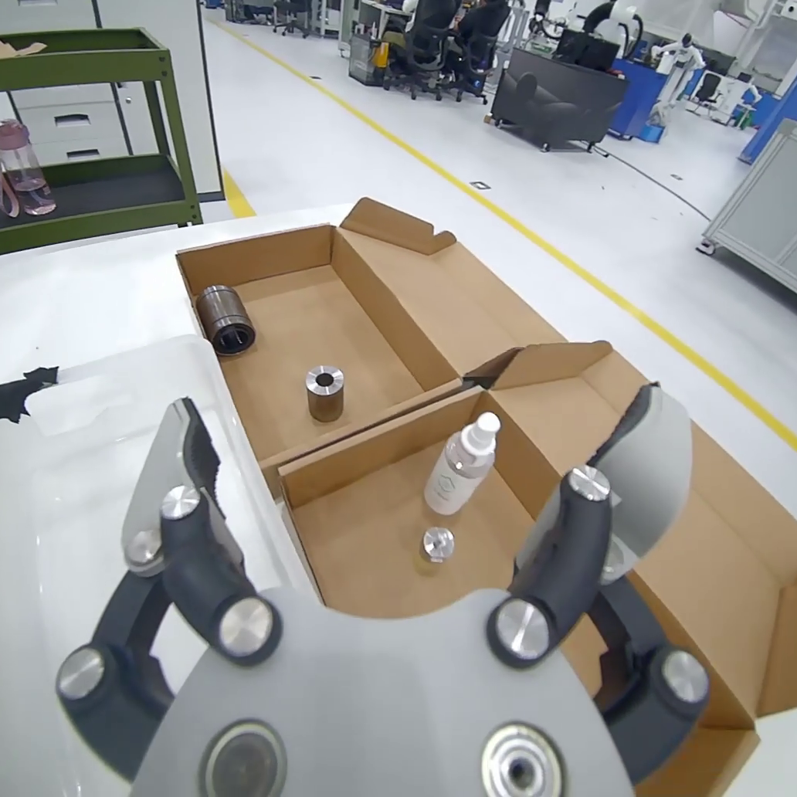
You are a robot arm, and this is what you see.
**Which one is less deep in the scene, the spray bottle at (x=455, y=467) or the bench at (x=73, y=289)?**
spray bottle

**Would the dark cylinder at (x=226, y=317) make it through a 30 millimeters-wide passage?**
No

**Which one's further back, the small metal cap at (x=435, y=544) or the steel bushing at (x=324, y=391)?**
steel bushing

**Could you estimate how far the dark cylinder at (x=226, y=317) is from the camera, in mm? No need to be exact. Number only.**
412

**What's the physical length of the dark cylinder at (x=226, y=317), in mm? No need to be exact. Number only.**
85

